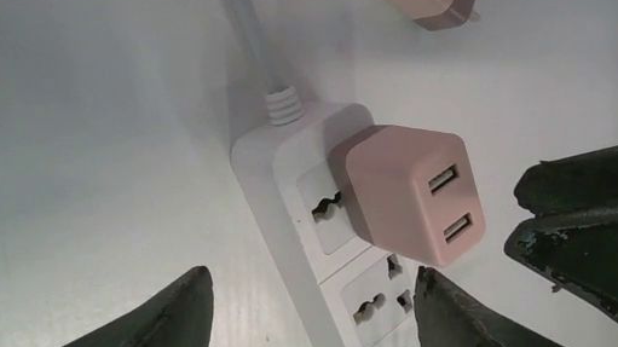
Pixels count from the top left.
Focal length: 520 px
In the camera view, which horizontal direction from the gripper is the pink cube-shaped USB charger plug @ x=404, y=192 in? right
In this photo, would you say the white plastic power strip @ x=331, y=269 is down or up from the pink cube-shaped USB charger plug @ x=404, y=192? down
